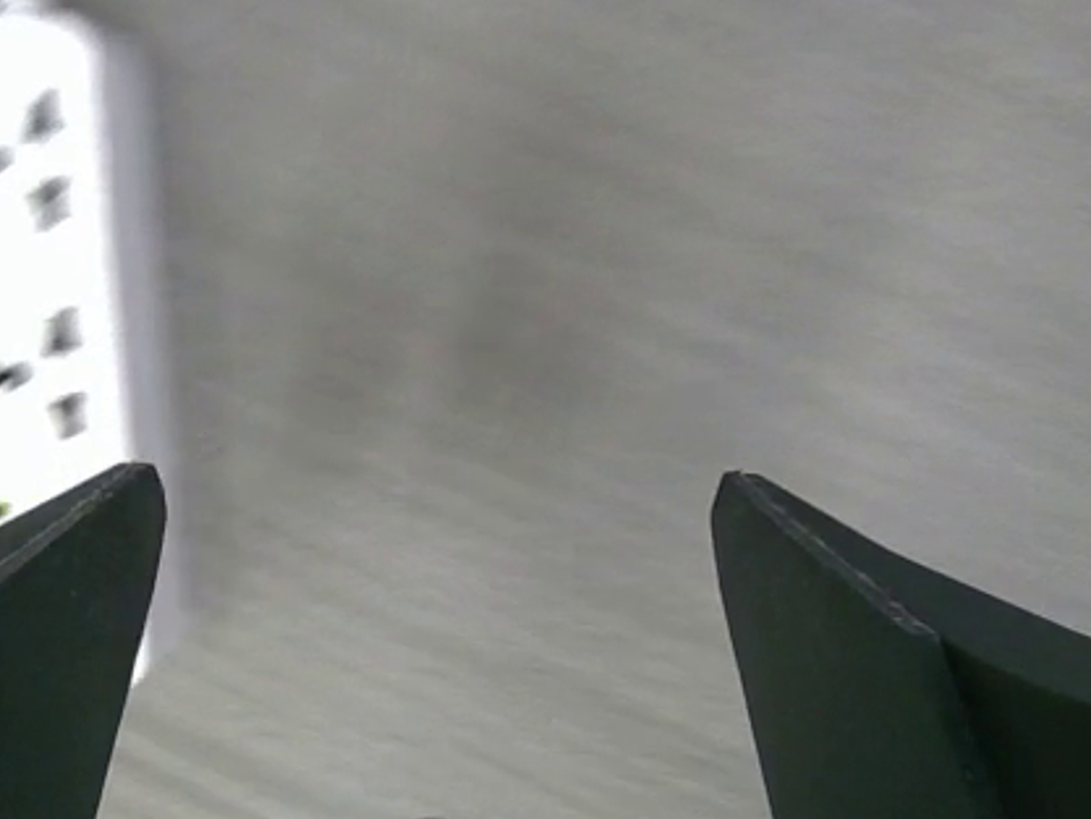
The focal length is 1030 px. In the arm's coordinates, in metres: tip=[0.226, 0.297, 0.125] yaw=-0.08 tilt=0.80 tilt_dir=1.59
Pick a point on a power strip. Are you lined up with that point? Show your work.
Power strip: at (14, 111)
Going straight down, the gripper lands at: (486, 409)
Gap right in the picture ≈ -0.105 m
Gap up in the picture ≈ 0.069 m
Picture right, in the arm's axes = (cos(yaw), sin(yaw)) = (cos(-0.08), sin(-0.08)) = (0.997, -0.080)
Picture up, in the arm's axes = (-sin(yaw), cos(yaw)) = (0.080, 0.997)
Move = gap right * picture right + gap up * picture up = -0.105 * (0.997, -0.080) + 0.069 * (0.080, 0.997) = (-0.099, 0.077) m
Goal = tip + move = (0.226, 0.297) + (-0.099, 0.077) = (0.127, 0.374) m
Length of the move = sqrt((-0.099)^2 + 0.077^2) = 0.125 m
Lined up (within 0.02 m)? 0.125 >= 0.02, so no
